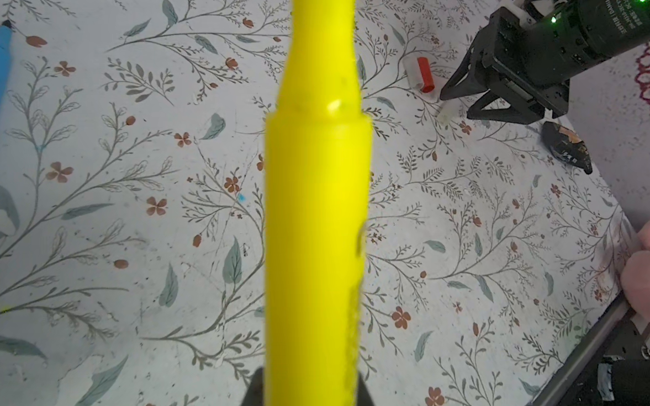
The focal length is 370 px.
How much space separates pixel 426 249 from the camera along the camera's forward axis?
1.203 ft

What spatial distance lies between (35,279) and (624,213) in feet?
2.570

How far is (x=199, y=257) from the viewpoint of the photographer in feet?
0.856

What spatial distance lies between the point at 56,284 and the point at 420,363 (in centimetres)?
27.2

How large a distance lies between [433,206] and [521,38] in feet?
0.557

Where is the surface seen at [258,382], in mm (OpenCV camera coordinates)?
(-16, 38, 88)

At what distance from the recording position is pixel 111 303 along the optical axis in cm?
22.7

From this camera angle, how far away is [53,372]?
8.05 inches

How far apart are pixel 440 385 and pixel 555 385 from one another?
6.06 inches

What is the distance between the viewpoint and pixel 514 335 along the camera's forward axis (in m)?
0.388

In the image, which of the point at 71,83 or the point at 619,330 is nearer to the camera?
the point at 71,83

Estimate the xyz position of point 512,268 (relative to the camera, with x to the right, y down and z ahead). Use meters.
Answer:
(0.203, 0.065, 0.420)

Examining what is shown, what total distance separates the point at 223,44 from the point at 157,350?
0.241m

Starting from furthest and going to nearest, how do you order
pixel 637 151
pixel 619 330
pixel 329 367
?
pixel 637 151 > pixel 619 330 > pixel 329 367

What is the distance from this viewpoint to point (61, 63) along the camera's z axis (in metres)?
0.253

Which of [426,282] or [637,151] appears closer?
[426,282]

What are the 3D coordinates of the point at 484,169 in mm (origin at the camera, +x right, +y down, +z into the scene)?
(191, -40, 455)

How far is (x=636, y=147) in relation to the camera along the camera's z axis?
1.958 ft

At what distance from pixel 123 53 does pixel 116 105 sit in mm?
45

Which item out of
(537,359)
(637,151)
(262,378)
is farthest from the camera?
(637,151)

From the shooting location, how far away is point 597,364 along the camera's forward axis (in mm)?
419

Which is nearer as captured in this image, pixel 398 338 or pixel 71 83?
pixel 71 83

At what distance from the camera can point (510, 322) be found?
1.284ft
